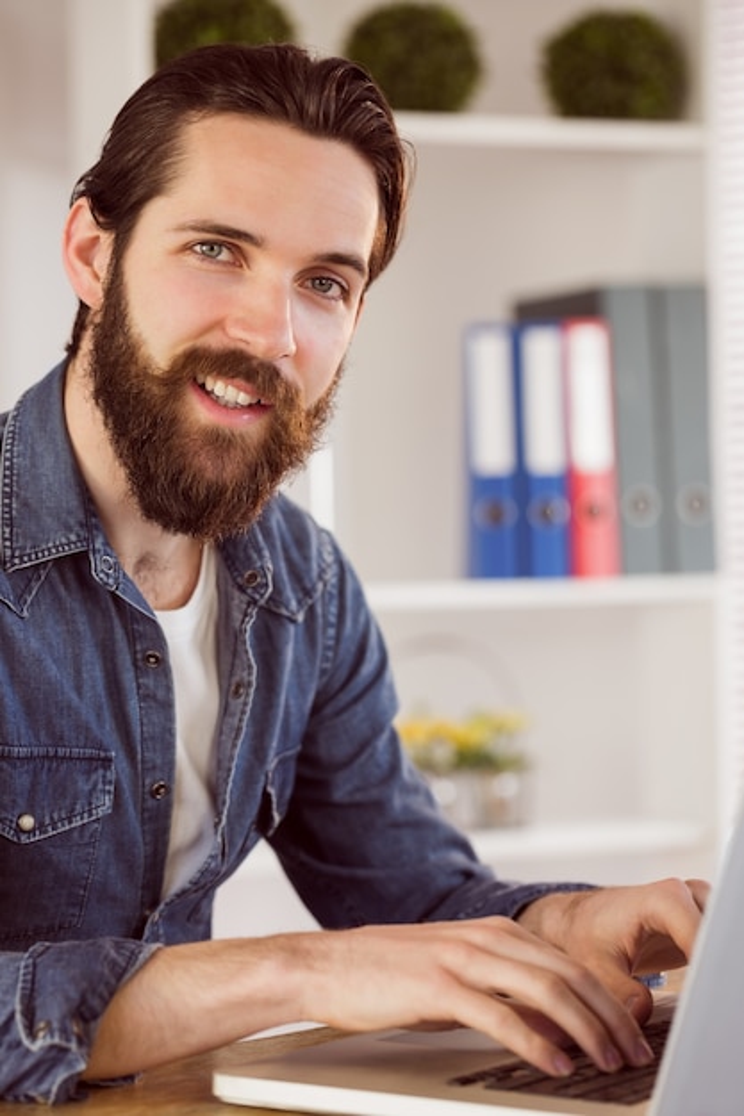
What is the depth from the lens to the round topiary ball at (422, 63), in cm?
292.2
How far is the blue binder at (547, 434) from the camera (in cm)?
288.1
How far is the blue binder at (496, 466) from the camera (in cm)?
287.7
